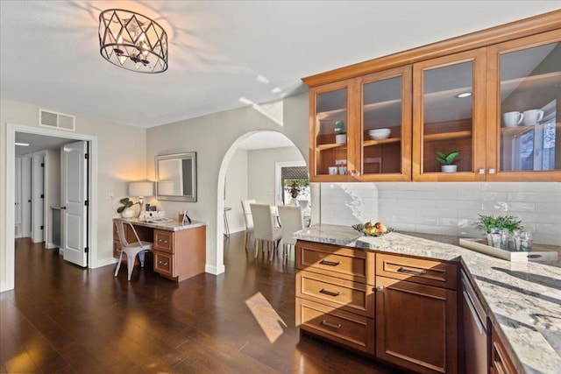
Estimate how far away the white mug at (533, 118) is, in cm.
161.7
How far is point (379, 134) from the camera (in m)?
2.094
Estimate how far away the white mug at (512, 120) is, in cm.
164.7
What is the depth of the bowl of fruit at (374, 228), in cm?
201.4
